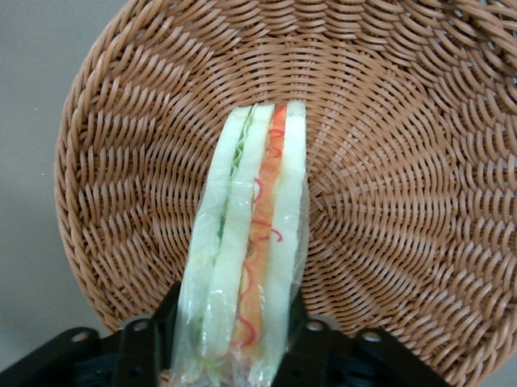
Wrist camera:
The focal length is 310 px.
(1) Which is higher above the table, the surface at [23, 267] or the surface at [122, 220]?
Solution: surface at [122, 220]
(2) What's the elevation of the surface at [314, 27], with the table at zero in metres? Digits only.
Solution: 0.019
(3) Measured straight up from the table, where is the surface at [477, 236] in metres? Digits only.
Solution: 0.027
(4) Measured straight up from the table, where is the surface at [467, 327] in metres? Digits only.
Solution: 0.045
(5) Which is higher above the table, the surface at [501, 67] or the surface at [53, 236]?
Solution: surface at [501, 67]
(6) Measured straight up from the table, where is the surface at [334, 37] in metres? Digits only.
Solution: 0.016
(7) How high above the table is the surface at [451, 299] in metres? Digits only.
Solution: 0.030
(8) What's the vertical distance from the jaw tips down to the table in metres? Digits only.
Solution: 0.080
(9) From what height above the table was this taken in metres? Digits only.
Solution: 0.227
